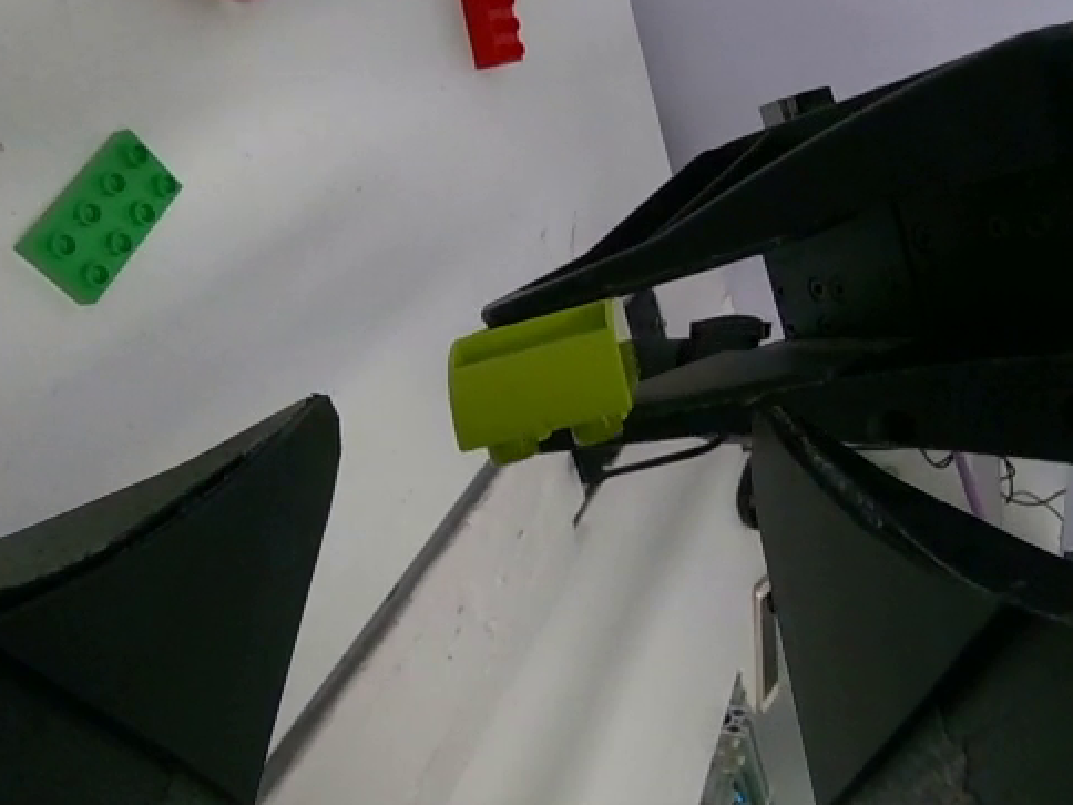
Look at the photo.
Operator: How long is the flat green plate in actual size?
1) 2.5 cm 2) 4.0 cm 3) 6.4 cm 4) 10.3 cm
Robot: 3)
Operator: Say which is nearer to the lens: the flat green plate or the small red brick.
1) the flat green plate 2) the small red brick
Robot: 1)
